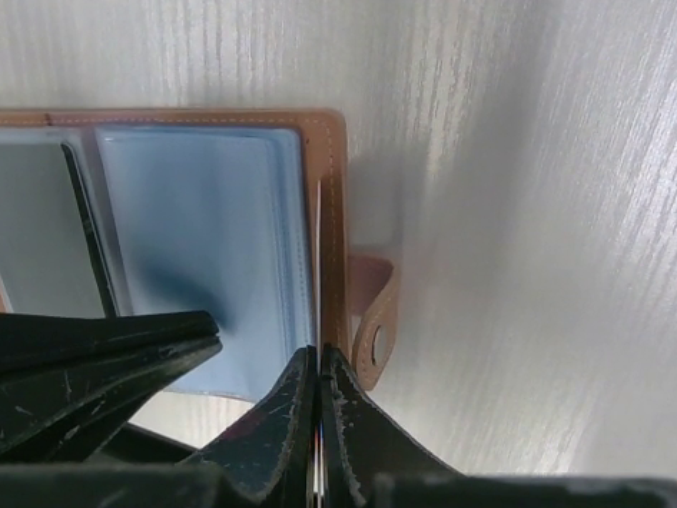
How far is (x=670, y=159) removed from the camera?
13.1 cm

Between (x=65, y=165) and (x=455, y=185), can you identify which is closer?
(x=455, y=185)

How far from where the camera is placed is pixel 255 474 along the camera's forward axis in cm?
6.9

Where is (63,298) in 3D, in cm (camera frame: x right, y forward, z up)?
(-10.3, 20.9, -1.7)

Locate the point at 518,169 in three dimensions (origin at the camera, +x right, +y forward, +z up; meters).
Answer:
(0.046, 0.144, 0.021)

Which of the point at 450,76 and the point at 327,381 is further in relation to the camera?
the point at 450,76

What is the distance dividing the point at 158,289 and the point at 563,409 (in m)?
0.136

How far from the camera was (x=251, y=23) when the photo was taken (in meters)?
0.153

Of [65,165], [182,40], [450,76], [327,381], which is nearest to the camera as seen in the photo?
[327,381]

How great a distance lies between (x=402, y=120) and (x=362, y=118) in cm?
1.1

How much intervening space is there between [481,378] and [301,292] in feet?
0.202

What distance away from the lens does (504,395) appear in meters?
0.171

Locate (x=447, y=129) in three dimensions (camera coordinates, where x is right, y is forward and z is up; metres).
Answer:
(0.028, 0.146, 0.032)

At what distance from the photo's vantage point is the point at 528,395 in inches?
6.61

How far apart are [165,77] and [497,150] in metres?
0.098

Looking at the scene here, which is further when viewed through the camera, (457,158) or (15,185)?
(15,185)

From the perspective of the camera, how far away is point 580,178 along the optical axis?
13.9 centimetres

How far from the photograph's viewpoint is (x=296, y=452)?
8.0 cm

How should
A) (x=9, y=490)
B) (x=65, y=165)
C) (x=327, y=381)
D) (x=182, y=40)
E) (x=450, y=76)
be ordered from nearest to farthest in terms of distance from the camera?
(x=9, y=490)
(x=327, y=381)
(x=450, y=76)
(x=182, y=40)
(x=65, y=165)

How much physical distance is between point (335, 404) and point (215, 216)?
0.294 ft

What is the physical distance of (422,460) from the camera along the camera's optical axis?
7.7 cm

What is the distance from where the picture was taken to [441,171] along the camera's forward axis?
0.494 ft
